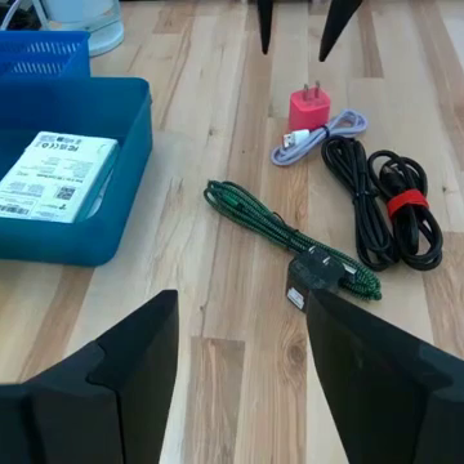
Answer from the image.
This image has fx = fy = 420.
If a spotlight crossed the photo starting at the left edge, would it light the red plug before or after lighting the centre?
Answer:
After
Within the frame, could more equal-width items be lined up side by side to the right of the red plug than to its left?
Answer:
No
